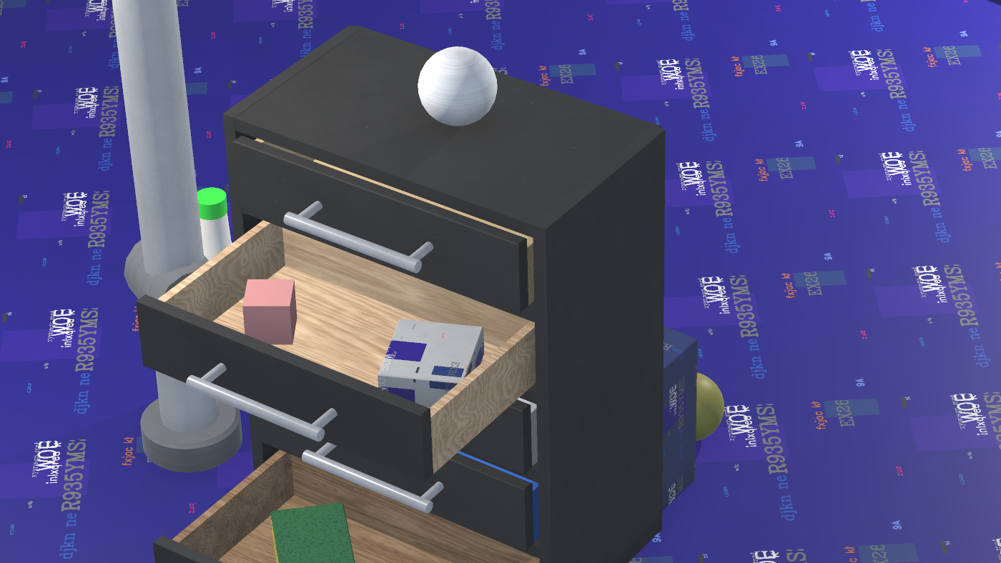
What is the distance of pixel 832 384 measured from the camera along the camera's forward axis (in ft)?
9.853

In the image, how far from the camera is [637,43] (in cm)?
355.9

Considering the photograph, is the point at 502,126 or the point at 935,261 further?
the point at 935,261

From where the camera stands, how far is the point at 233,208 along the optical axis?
2672mm

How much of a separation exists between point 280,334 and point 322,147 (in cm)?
16.7

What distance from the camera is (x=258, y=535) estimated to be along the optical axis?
9.211ft

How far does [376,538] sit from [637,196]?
0.442 meters

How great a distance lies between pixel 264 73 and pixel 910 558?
3.593 feet

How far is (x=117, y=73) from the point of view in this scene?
353.1 cm

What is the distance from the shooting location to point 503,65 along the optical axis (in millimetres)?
3525

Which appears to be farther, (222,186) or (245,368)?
(222,186)

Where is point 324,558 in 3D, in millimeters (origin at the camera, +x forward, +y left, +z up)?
(2726, 156, -246)

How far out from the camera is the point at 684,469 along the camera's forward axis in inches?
112.51

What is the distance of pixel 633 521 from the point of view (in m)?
2.769

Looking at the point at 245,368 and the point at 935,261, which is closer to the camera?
the point at 245,368

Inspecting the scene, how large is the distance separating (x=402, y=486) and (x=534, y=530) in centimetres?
13.1

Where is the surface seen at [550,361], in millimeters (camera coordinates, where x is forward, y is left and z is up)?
(2538, -42, -66)
